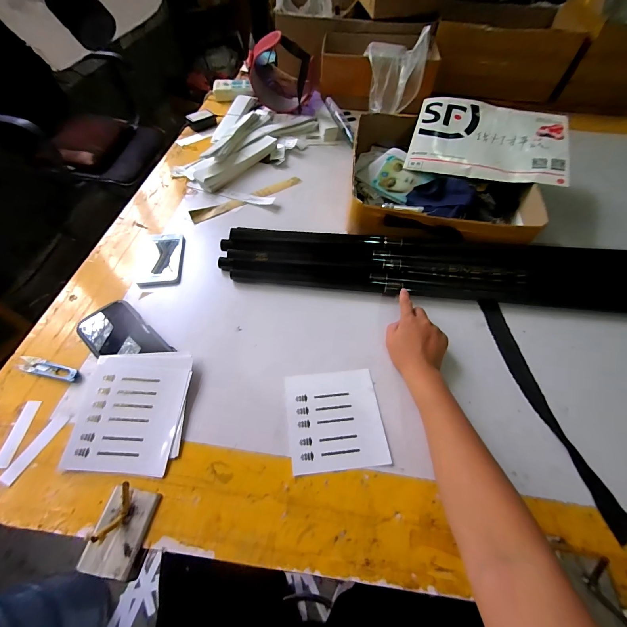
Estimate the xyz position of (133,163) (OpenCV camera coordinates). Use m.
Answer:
(-0.725, -0.603, 1.207)

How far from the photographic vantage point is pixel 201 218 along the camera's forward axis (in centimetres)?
62.8

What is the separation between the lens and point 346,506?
1.190ft

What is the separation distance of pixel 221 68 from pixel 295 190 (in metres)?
2.090

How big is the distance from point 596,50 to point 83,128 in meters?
1.943

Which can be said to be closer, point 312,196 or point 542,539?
point 542,539

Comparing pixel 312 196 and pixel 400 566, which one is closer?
pixel 400 566

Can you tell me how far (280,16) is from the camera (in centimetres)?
89.1

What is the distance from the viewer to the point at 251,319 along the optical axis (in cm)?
50.3

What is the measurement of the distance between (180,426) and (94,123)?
148.5cm

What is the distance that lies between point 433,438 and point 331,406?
137 mm

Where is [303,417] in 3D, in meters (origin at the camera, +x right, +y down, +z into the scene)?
(-0.013, 0.145, 0.416)

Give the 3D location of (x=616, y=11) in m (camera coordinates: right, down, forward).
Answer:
(0.823, -0.820, 0.813)

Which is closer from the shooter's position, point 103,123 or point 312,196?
point 312,196

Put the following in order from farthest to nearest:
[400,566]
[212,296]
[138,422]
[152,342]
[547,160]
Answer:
1. [547,160]
2. [212,296]
3. [152,342]
4. [138,422]
5. [400,566]

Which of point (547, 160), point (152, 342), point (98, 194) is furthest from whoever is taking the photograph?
point (98, 194)

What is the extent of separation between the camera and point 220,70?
6.853 ft

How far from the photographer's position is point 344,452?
39.5 centimetres

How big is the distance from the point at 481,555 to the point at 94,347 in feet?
1.762

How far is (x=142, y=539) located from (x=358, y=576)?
0.792 feet

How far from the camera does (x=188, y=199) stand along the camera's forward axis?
0.659 m

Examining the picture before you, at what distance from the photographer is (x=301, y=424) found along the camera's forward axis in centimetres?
41.1

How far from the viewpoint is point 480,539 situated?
0.933 ft
